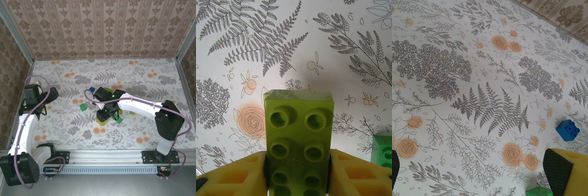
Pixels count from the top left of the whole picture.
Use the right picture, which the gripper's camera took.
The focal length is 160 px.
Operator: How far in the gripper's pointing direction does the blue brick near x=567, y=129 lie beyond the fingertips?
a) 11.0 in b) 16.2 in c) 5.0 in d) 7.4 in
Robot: d)
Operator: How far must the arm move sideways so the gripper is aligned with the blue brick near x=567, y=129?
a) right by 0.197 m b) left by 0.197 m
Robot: a)
